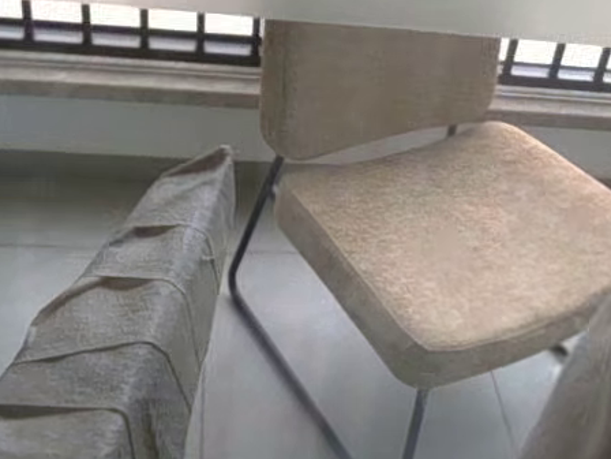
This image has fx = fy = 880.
Query: what is the distance from camera to the surface at column 454, row 138 minus the distance to the surface at column 374, row 342
Round it.
Result: 0.4 m
Query: what is the distance from camera to the surface at column 194, row 32 minus the distance to the surface at column 491, row 395
Round it.
Result: 0.3 m
Query: Say how far the surface at column 374, row 342 is from the surface at column 25, row 130. Round it.
Result: 1.0 m
